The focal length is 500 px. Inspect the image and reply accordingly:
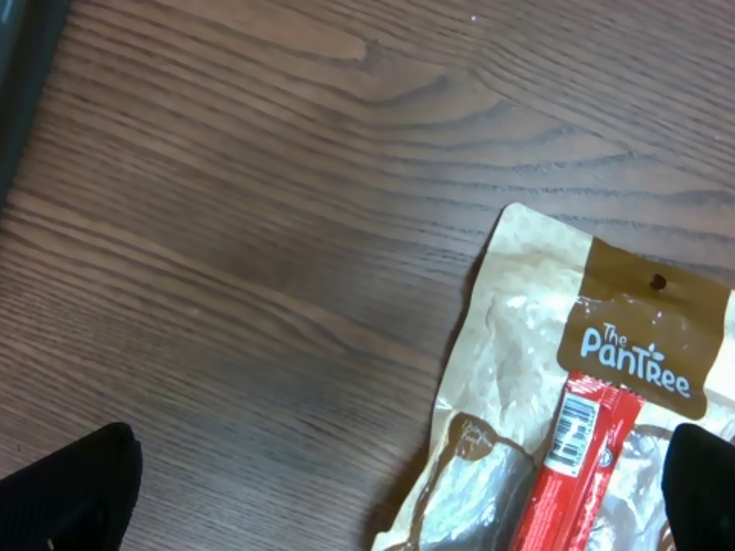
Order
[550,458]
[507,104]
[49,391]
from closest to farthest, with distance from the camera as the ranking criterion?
[550,458], [507,104], [49,391]

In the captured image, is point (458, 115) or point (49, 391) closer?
point (458, 115)

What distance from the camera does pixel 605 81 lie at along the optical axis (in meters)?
0.223

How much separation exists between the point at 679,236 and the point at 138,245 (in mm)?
257

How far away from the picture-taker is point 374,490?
0.803ft

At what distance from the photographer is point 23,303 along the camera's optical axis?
246mm

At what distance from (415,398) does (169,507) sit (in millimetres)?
135

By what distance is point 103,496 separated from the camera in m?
0.086

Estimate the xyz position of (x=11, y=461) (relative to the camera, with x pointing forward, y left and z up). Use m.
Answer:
(0.253, 0.176, -0.092)

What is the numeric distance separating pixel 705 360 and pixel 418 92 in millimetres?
177

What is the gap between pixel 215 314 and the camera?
0.793 feet

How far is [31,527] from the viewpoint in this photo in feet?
0.228

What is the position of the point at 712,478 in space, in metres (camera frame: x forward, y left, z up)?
(0.072, -0.053, -0.031)

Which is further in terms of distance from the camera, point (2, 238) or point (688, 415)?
point (2, 238)

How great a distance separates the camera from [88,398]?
248 mm

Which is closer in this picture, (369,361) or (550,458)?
(550,458)

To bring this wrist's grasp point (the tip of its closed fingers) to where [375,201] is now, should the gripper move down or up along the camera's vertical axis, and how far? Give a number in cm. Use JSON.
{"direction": "up", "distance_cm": 6.9}

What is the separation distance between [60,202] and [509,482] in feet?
0.808

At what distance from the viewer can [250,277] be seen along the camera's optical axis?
24.0 centimetres

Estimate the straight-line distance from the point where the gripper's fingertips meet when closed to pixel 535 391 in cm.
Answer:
13.7

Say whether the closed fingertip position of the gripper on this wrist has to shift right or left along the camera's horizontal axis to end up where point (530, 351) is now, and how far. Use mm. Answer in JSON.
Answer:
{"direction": "right", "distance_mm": 67}

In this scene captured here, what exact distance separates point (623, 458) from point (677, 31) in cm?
19.6

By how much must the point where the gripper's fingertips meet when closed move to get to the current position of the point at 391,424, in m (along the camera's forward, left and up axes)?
(0.147, -0.007, -0.039)

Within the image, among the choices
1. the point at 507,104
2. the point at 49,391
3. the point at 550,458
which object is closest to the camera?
the point at 550,458

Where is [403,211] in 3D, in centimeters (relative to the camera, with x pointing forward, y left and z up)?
(23.3, -1.7, 3.0)

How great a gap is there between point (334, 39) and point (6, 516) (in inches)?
8.53

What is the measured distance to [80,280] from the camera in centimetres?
24.4
